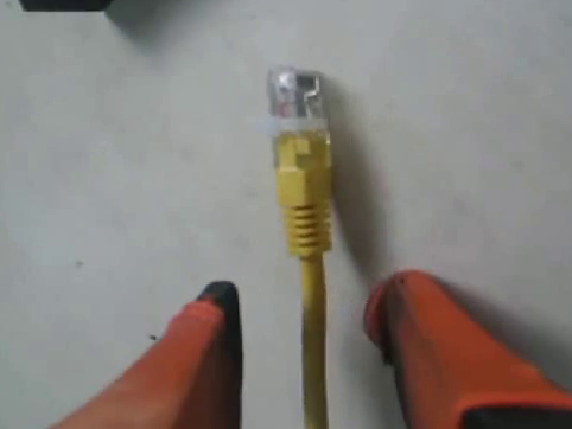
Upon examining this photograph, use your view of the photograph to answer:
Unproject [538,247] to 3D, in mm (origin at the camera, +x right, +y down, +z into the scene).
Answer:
(48, 6, 111)

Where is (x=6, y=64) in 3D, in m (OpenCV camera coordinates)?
(-0.098, -0.053, 0.208)

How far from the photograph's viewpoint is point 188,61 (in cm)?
15.3

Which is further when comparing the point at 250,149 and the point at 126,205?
the point at 126,205

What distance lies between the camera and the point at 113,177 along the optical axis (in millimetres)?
187

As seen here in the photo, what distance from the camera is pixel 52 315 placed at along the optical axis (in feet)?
0.77

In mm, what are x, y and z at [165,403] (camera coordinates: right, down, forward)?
(-15, 24, 78)

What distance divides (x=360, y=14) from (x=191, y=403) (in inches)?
3.17

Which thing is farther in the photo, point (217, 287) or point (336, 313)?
point (336, 313)

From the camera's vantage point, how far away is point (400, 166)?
4.82 inches

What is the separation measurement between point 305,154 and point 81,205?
11.2cm

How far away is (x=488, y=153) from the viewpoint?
11.0cm

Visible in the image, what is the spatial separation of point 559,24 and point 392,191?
4.7cm

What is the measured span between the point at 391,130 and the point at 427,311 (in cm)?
4.0

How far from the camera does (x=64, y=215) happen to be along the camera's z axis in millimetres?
211

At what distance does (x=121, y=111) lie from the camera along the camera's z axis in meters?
0.18

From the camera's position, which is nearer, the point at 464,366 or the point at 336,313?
the point at 464,366

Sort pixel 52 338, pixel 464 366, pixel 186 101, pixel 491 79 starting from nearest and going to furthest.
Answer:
pixel 464 366
pixel 491 79
pixel 186 101
pixel 52 338

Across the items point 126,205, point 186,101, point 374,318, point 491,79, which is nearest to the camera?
point 491,79

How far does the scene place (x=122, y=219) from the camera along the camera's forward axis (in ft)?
0.62

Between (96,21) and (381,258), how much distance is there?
10.9 cm

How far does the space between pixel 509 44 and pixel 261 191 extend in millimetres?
71

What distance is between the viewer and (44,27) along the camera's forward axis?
0.619 ft
